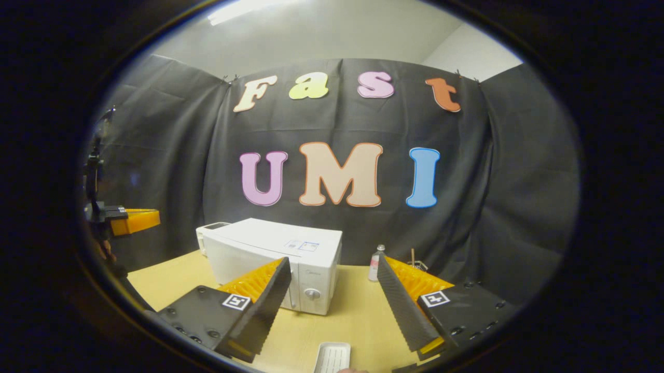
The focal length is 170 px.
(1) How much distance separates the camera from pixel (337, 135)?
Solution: About 26.2 inches.
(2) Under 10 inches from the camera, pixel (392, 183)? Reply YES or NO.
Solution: NO.
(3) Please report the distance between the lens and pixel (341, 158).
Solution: About 26.4 inches.
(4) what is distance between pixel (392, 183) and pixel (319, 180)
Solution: About 12.0 inches.
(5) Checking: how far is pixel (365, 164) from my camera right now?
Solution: About 26.0 inches.
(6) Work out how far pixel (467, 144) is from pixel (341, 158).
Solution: About 25.4 inches.
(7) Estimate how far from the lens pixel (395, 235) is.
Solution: About 26.5 inches.
